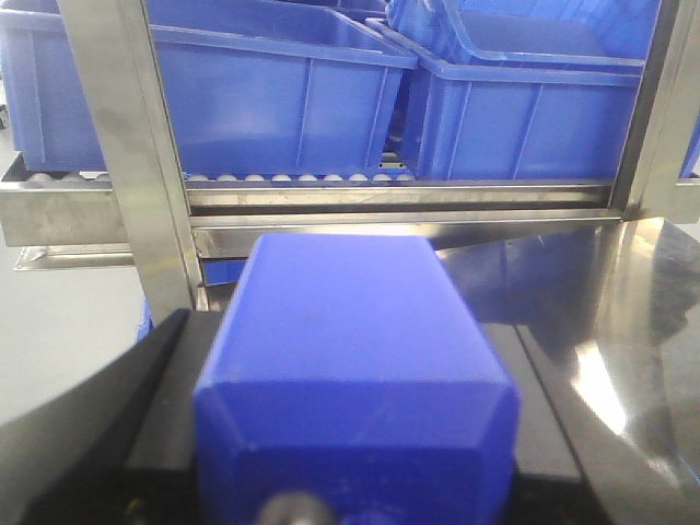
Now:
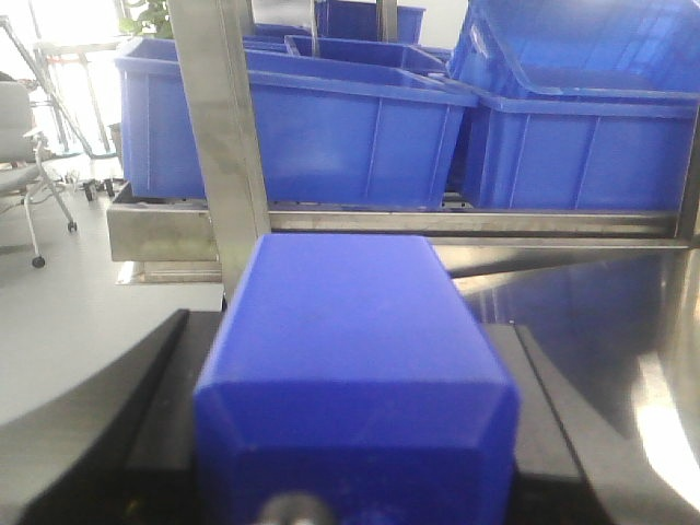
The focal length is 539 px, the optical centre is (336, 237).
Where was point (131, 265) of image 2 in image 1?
[29, 249]
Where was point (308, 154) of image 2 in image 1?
[232, 120]
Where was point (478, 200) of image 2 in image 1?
[416, 167]
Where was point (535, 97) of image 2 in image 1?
[477, 63]
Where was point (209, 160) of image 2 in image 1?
[110, 137]
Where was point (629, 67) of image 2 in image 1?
[574, 16]
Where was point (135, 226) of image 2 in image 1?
[30, 209]
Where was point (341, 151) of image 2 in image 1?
[269, 117]
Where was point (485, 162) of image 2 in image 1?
[423, 129]
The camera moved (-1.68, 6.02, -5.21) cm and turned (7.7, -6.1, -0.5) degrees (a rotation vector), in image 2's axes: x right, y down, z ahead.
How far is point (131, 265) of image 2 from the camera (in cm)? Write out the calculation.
In image 1: (29, 249)
Lens distortion: small
Without the rotation = (29, 249) rotated by (-7.7, 6.1, 0.5) degrees = (98, 317)
Disparity in y = 317 - 265 = 52 px
Pixels from centre = 317 - 237 = 80 px
Depth = (focal length * move down - pixels from centre * move ahead) / disparity = (539 * 6.02 - 80 * (-5.21)) / 52 = (3244.78 - (-416.8)) / 52 = 3661.58 / 52 = 70.4 cm
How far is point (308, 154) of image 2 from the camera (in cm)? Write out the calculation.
In image 1: (232, 120)
Lens distortion: small
Without the rotation = (232, 120) rotated by (-7.7, 6.1, 0.5) degrees = (293, 195)
Disparity in y = 195 - 154 = 41 px
Pixels from centre = 195 - 237 = -42 px
Depth = (focal length * move down - pixels from centre * move ahead) / disparity = (539 * 6.02 - (-42) * (-5.21)) / 41 = (3244.78 - 218.82) / 41 = 3025.96 / 41 = 73.8 cm
